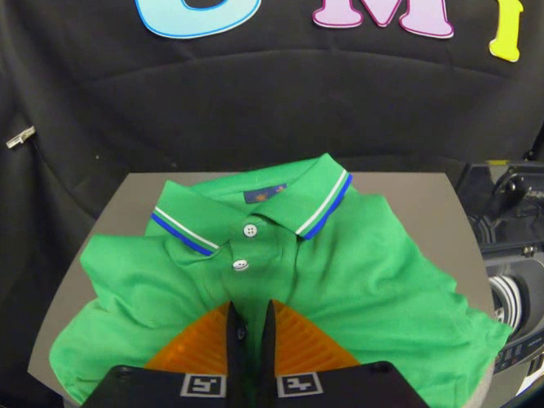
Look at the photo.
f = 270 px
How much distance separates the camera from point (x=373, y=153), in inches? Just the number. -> 29.1
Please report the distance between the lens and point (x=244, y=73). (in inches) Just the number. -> 21.4
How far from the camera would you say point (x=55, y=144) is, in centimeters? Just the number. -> 60.0
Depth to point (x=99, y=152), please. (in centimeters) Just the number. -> 69.8
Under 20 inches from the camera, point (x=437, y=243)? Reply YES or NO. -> YES.
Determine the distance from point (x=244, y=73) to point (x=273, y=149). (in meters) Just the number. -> 0.257
